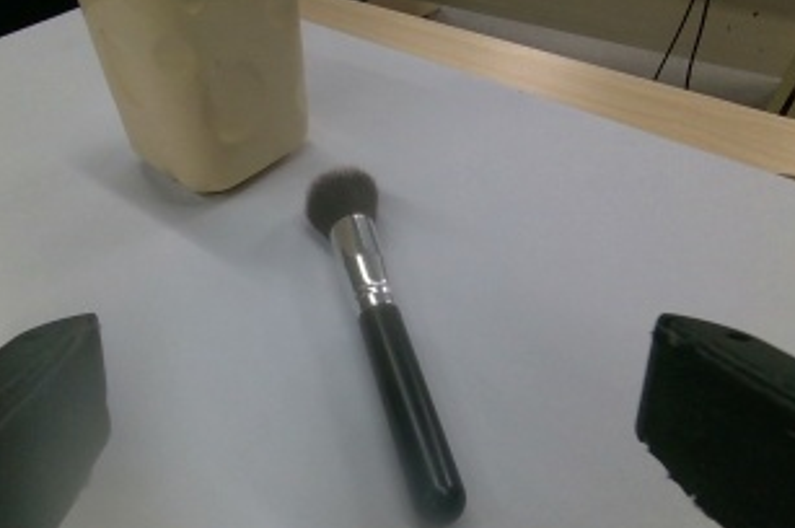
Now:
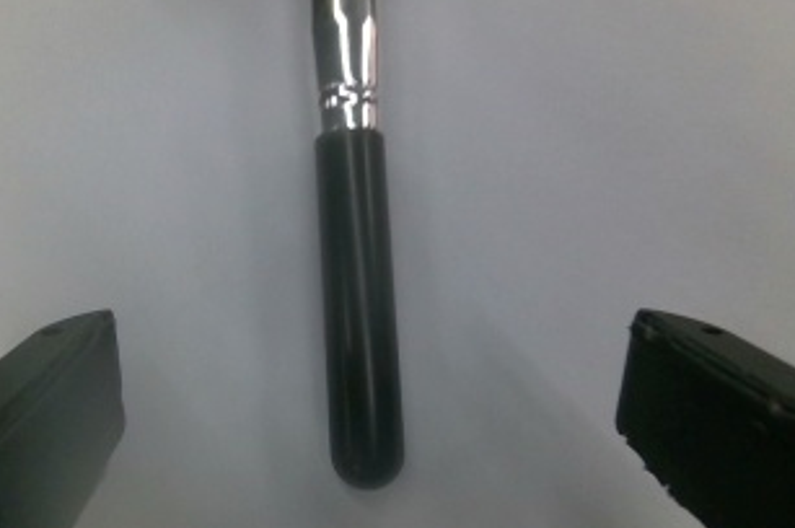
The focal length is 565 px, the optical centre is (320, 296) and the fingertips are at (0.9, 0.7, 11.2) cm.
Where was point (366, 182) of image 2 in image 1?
[393, 330]
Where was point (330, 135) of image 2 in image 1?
[365, 313]
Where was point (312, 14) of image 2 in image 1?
[341, 256]
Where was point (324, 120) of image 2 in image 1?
[361, 306]
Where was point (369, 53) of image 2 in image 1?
[378, 268]
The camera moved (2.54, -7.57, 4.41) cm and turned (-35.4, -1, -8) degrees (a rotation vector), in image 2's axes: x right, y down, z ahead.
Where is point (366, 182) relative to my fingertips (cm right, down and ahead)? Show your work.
In image 1: (393, 330)
Lens distortion: small
With the camera's turn undone = (393, 330) rotated by (35.4, 1, 8) degrees = (438, -42)
Parallax in y = -42 - 182 = -224 px
Pixels from centre = -42 - 296 = -338 px
Depth = (focal length * move down - pixels from centre * move ahead) / parallax = (565 * (-7.57) - (-338) * 4.41) / (-224) = (-4277.05 - (-1490.58)) / (-224) = -2786.47 / (-224) = 12.4 cm
Right of the camera = (x - centre x) * depth / focal length = (366 - 320) * 12.4 / 565 = 1.0 cm
Down from the camera = (y - centre y) * depth / focal length = (182 - 296) * 12.4 / 565 = -2.5 cm
From the fingertips = (right, down, depth) - fingertips = (1.0, -2.5, 12.4) - (0.9, 0.7, 11.2) = (0.1, -3.2, 1.2) cm
If I closed now, would that point be between the fingertips? no
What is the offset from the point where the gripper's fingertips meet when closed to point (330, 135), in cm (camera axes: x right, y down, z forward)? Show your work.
In image 1: (365, 313)
Lens distortion: small
With the camera's turn undone = (365, 313) rotated by (35.4, 1, 8) degrees = (410, -70)
Parallax in y = -70 - 135 = -205 px
Pixels from centre = -70 - 296 = -366 px
Depth = (focal length * move down - pixels from centre * move ahead) / parallax = (565 * (-7.57) - (-366) * 4.41) / (-205) = (-4277.05 - (-1614.06)) / (-205) = -2662.99 / (-205) = 13.0 cm
Right of the camera = (x - centre x) * depth / focal length = (330 - 320) * 13.0 / 565 = 0.2 cm
Down from the camera = (y - centre y) * depth / focal length = (135 - 296) * 13.0 / 565 = -3.7 cm
From the fingertips = (right, down, depth) - fingertips = (0.2, -3.7, 13.0) - (0.9, 0.7, 11.2) = (-0.7, -4.4, 1.8) cm
If I closed now, would that point be between the fingertips? no
